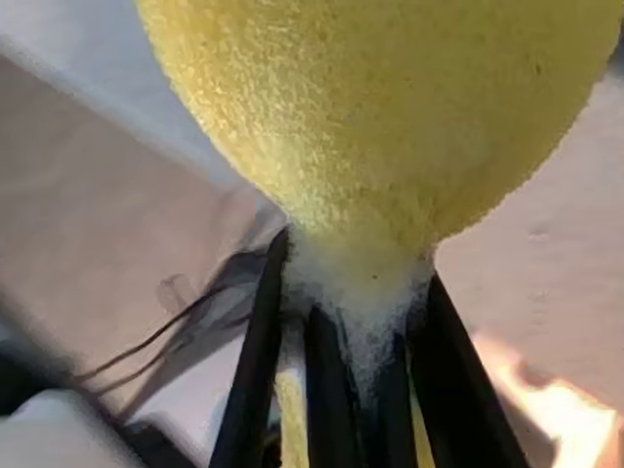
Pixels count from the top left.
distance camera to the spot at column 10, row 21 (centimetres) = 41.0
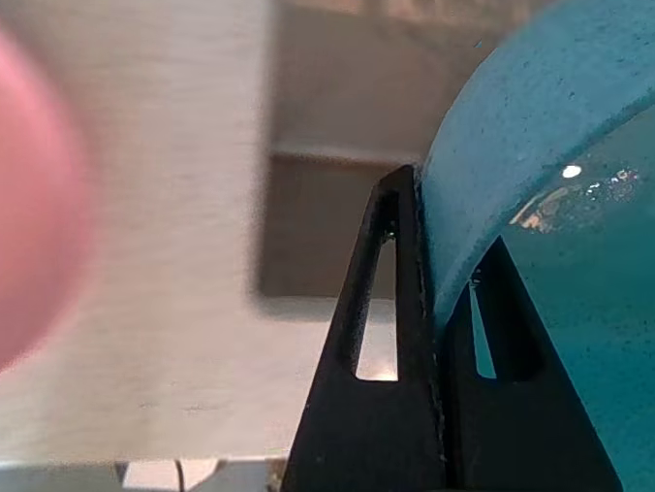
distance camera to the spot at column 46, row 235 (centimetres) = 28.0
